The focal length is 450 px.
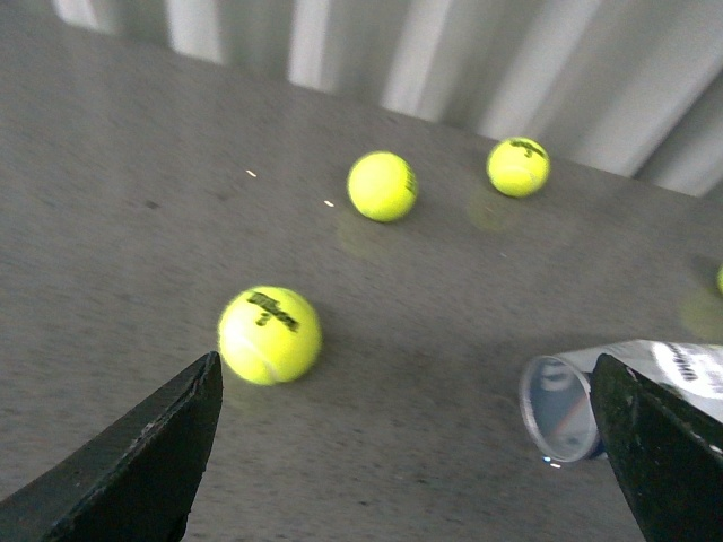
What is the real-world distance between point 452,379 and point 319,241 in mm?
177

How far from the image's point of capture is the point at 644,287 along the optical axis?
0.51 m

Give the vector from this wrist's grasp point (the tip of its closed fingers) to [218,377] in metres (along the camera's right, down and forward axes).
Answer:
(-0.041, 0.001, -0.002)

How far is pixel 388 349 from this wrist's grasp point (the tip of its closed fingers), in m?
0.27

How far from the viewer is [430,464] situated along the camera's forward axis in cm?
32.0

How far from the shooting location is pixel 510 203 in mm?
552

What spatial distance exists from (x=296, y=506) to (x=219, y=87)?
0.49 m

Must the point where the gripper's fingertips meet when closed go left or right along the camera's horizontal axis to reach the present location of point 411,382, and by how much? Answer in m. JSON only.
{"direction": "right", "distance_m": 0.031}

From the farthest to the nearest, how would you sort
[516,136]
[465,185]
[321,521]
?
[516,136] → [465,185] → [321,521]

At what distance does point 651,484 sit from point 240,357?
24.8cm

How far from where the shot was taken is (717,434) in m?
0.07

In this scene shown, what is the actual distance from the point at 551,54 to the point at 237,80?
394mm

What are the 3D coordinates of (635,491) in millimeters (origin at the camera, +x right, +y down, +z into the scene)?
(53, 41, 86)

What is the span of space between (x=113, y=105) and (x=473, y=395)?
0.47m

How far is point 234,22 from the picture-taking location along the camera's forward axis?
0.57 metres

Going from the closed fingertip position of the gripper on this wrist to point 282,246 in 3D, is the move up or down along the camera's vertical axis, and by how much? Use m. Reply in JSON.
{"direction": "up", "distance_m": 0.050}

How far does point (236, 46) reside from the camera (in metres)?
0.60

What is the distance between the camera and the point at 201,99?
0.53 meters

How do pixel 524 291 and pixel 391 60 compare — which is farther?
pixel 391 60

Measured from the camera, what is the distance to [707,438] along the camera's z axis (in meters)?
0.07

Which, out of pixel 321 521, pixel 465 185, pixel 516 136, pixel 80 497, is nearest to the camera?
pixel 80 497

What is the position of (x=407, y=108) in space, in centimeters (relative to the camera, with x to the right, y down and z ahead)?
(6.5, -23.5, 62.7)

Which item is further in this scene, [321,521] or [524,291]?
[524,291]

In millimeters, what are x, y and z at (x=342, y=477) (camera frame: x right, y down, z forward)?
(-12, 133, 300)

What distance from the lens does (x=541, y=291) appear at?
18.24 inches

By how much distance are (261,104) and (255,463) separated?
431 mm

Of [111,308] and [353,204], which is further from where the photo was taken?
[353,204]
